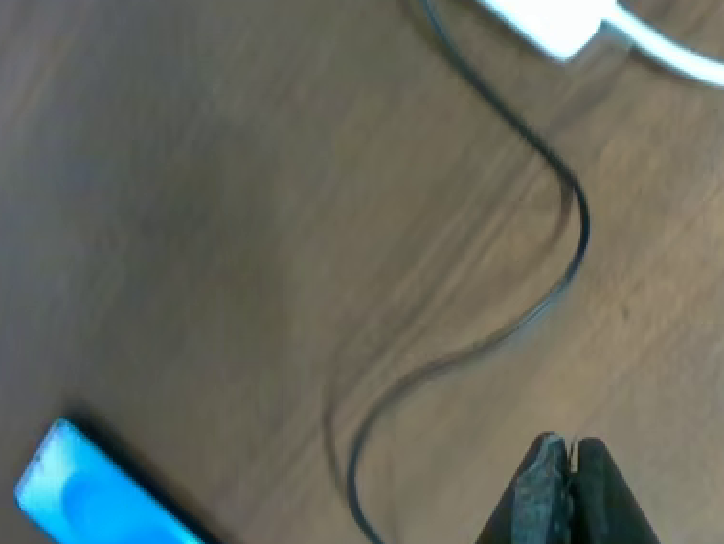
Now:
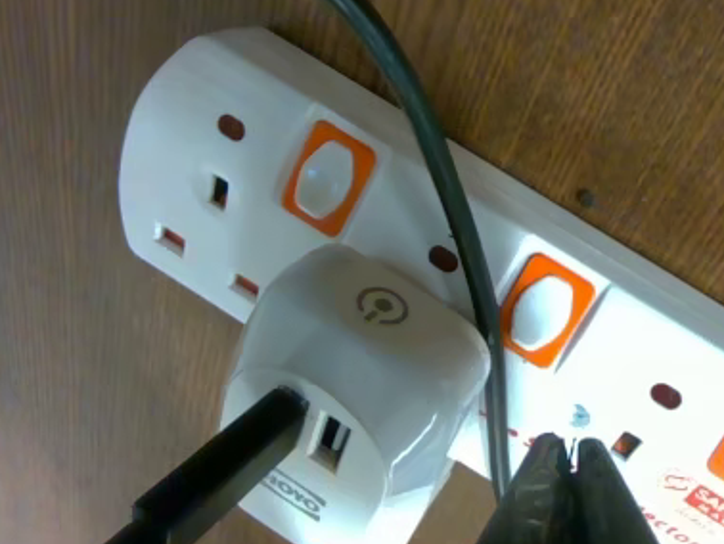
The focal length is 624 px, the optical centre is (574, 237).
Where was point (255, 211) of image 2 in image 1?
out of view
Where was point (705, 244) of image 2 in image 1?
out of view
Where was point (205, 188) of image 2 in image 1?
out of view
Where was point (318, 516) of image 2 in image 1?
out of view
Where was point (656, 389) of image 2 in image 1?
out of view
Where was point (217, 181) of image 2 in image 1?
out of view
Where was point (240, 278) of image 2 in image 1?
out of view
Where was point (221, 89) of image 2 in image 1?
out of view
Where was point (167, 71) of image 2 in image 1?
out of view
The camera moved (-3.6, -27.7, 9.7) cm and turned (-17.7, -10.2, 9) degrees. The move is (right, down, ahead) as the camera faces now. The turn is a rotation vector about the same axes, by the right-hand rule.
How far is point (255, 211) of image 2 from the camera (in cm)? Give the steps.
Same point in image 1: out of view, so can't triangulate
Depth by eye ≈ 14.0 cm
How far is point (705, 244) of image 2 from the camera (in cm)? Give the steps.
Same point in image 1: out of view, so can't triangulate
Depth by eye ≈ 14.0 cm
